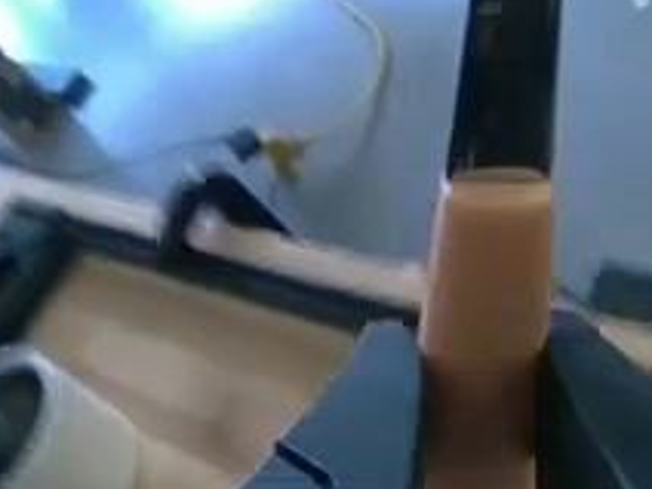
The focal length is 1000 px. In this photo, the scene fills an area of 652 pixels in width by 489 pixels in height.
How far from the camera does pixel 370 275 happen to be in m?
0.571

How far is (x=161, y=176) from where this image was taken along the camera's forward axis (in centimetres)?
218.3

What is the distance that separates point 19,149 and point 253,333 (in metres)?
1.957

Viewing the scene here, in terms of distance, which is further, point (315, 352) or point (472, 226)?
point (315, 352)

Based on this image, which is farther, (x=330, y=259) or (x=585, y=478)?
(x=330, y=259)

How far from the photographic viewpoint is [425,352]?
97mm

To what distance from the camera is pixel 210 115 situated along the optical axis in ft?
7.299

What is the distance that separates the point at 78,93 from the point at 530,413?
2.503m

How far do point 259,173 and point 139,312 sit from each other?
54.12 inches

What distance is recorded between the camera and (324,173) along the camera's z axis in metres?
1.948

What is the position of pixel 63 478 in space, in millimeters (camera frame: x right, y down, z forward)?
(-139, 123, 543)

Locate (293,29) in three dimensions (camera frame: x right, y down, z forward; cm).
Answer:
(-7.1, -49.1, 226.0)

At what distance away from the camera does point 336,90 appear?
207.1 centimetres

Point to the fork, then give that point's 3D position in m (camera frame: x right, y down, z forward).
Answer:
(499, 99), at (0.016, -0.013, 0.091)

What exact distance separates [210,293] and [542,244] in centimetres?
55.4

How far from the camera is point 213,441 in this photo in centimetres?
57.1

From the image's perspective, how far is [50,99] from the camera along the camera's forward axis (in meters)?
2.446

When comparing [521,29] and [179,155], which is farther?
[179,155]
